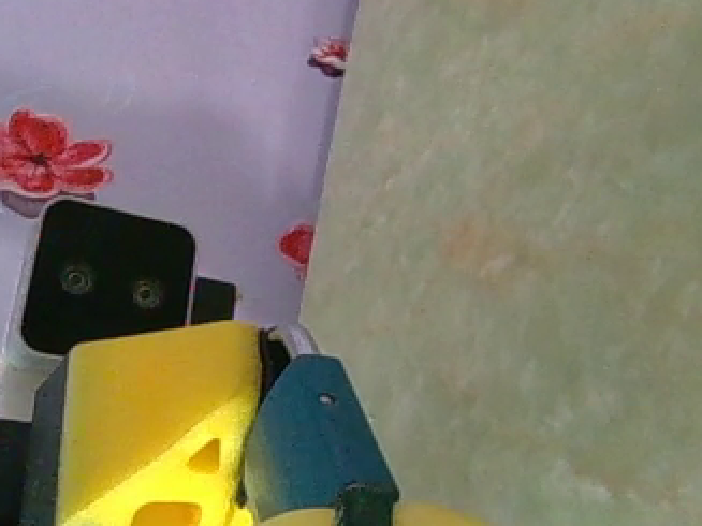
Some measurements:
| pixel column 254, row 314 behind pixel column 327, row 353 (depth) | 16.5 cm |
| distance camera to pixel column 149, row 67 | 71.6 cm |
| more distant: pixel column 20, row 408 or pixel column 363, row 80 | pixel column 363, row 80 |
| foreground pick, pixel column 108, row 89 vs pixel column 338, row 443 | pixel column 338, row 443 |
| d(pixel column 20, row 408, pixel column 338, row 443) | 13.7 cm |
